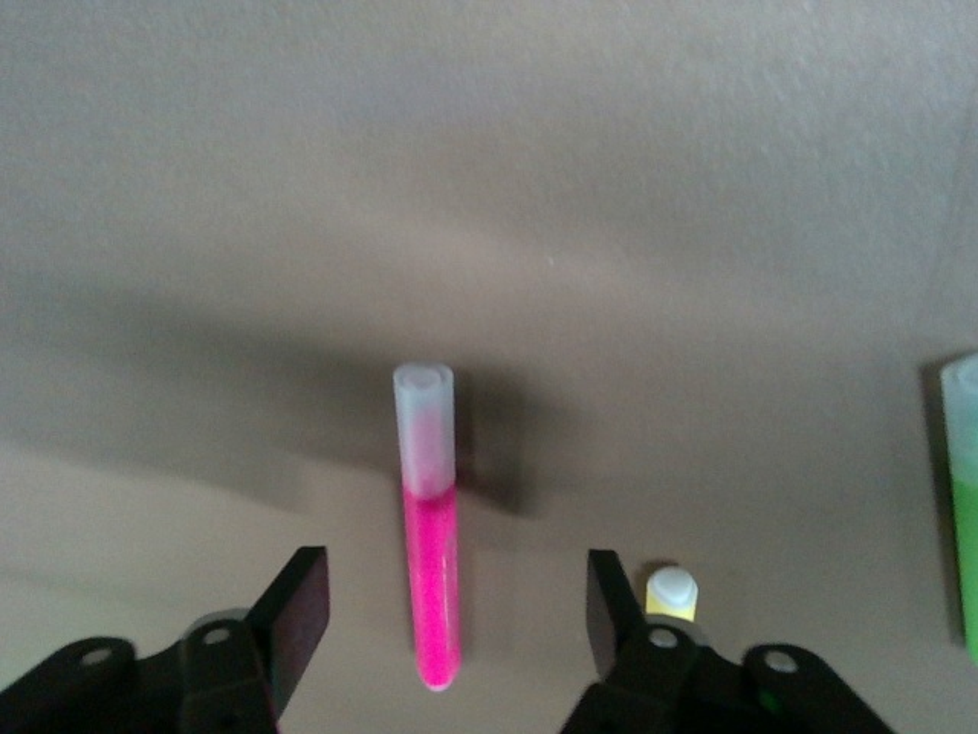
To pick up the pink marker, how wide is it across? About 1.6 cm
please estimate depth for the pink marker About 17.4 cm
